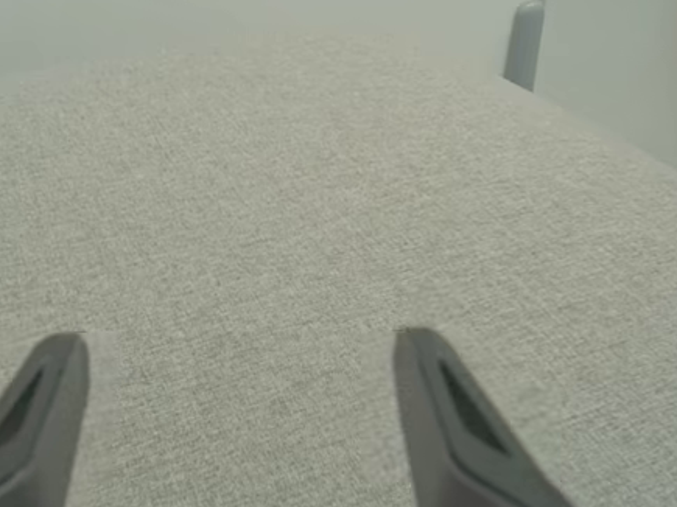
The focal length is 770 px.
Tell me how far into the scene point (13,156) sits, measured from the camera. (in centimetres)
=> 35.0 cm.
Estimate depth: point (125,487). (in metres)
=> 0.205 m.
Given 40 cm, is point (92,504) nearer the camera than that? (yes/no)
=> Yes.
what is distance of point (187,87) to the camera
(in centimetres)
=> 43.2 cm.
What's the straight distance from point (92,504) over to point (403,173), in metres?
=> 0.211 m.
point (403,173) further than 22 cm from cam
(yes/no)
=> Yes.
